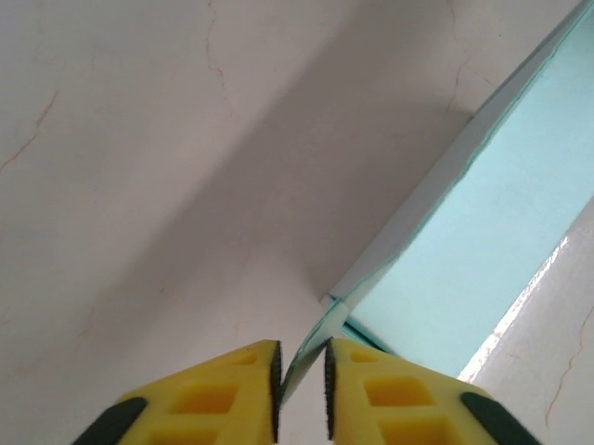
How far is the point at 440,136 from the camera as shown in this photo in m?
0.23

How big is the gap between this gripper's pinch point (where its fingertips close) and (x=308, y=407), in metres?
0.13

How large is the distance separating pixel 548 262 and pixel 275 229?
0.17 m

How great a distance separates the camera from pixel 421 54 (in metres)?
0.24

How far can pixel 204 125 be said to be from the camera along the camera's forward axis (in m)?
0.23

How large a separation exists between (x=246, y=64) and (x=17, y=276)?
0.19 m

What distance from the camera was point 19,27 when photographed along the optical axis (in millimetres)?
244

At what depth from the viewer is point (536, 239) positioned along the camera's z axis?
4.35 inches

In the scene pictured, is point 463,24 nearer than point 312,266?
No

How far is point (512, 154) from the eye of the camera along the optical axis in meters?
0.11

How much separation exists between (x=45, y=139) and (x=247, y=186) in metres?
0.13

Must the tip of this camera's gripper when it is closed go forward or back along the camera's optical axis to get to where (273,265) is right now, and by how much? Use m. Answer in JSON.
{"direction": "forward", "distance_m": 0.124}

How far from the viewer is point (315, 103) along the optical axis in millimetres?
234

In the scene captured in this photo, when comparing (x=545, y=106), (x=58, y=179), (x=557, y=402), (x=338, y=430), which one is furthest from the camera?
(x=58, y=179)

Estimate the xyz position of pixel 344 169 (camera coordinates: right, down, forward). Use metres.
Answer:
(0.029, -0.033, 0.227)

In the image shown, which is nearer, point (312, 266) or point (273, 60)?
point (312, 266)

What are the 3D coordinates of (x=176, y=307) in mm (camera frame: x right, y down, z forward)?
(-71, 50, 213)

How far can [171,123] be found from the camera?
0.763 feet

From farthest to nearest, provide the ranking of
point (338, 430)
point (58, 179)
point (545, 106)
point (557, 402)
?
1. point (58, 179)
2. point (557, 402)
3. point (545, 106)
4. point (338, 430)

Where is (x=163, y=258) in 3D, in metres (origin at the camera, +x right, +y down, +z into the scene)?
(-0.080, 0.022, 0.218)

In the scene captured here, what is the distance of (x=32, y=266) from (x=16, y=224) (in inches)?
1.13

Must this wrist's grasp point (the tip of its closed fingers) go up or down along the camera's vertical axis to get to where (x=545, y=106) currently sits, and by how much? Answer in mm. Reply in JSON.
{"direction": "up", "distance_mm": 71}

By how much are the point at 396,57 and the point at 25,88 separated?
245 millimetres

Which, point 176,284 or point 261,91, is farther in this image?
point 261,91

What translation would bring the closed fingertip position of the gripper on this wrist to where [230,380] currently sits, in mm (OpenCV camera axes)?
(-15, -4, -23)

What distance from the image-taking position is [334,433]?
7.5 centimetres

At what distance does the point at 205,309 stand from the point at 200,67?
6.13 inches
